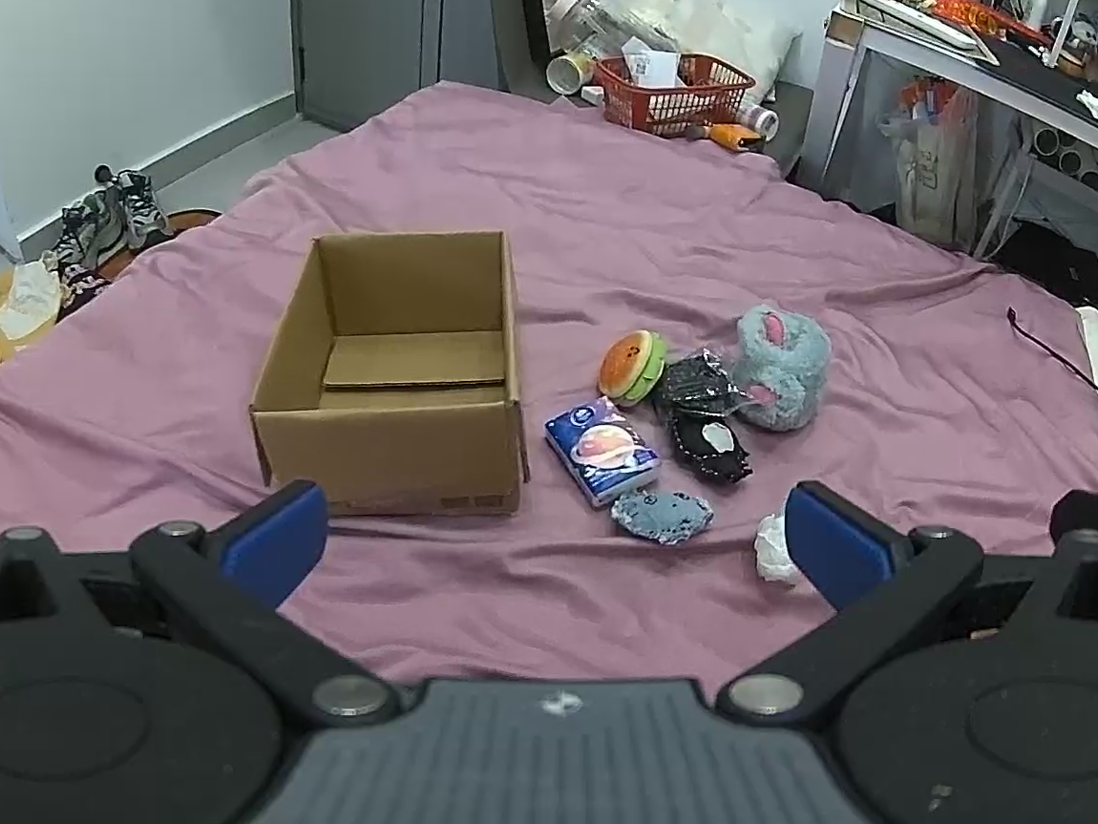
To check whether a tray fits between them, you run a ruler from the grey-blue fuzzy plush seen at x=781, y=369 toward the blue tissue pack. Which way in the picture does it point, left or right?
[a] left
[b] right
a

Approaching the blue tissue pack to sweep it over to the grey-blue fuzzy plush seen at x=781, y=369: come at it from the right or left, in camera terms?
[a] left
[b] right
a

